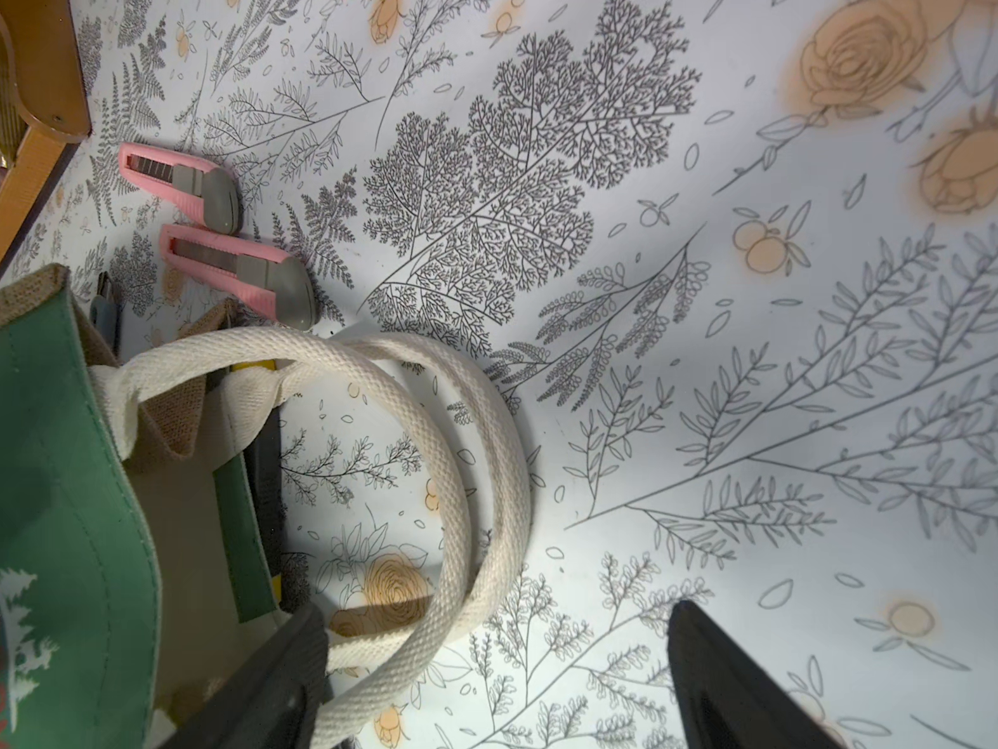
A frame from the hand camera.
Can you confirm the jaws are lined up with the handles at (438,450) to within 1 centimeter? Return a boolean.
false
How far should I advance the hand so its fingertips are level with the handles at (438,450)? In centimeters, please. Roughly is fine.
about 8 centimeters
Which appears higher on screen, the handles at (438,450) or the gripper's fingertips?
the handles at (438,450)
